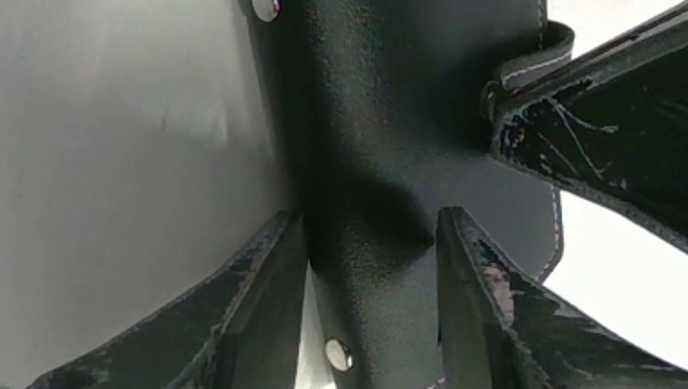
The point at (101, 229) is at a depth of 12.8 centimeters.
For the point at (173, 65) versus the point at (393, 380), closer to the camera is the point at (173, 65).
Of the point at (676, 40) and the point at (308, 177), the more remote from the camera is the point at (308, 177).
The estimated depth of the point at (350, 139) from the camera is 14.2 centimeters.
The point at (130, 310) lies at roughly 13.6 centimeters from the camera.
